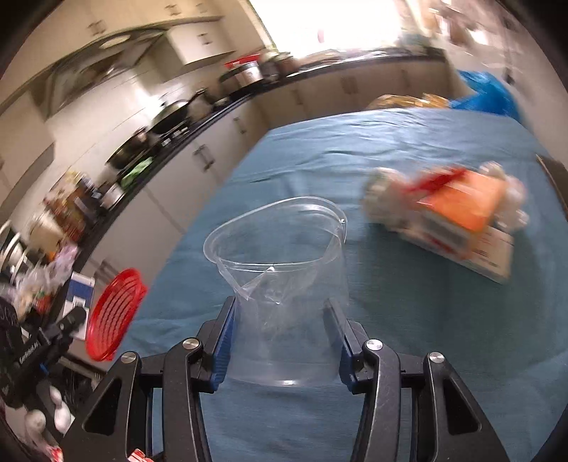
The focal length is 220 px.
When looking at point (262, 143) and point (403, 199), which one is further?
point (262, 143)

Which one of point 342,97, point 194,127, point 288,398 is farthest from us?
point 342,97

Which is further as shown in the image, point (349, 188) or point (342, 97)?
point (342, 97)

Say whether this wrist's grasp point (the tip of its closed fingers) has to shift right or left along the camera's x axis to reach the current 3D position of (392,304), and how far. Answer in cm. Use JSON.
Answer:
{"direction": "right", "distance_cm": 9.1}

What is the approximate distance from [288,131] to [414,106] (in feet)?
1.833

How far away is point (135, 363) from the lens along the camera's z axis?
0.202 ft

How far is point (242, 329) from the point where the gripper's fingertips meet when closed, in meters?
0.031

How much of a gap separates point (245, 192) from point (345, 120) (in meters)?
0.295

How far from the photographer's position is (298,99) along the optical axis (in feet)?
4.319

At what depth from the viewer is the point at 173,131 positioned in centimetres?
109.8

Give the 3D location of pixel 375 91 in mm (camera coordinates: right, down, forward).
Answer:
(628, -1001, 1058)

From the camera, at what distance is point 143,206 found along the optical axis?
812mm

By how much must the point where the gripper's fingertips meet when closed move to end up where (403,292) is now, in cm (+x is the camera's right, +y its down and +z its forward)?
(10.2, 0.2, 2.8)

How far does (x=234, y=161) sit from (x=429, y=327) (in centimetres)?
136.8

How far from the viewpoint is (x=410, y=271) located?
0.543ft

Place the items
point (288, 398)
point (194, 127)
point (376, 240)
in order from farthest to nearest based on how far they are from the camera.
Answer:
point (194, 127) > point (376, 240) > point (288, 398)

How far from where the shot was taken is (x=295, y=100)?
1.334 m

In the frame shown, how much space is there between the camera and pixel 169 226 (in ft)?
3.072

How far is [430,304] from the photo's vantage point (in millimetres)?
140

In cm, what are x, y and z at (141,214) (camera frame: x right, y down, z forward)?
(-60.1, -13.3, 80.2)

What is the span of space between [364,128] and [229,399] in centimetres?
47.9

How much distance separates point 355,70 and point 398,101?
0.656 metres

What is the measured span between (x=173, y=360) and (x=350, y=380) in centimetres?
6.7

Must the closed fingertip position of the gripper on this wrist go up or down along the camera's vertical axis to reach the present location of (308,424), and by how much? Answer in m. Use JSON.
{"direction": "down", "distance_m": 0.093}

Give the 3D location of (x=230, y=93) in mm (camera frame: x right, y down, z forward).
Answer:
(-391, -1223, 1411)

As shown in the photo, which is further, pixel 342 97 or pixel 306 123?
pixel 342 97

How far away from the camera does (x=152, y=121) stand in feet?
3.611
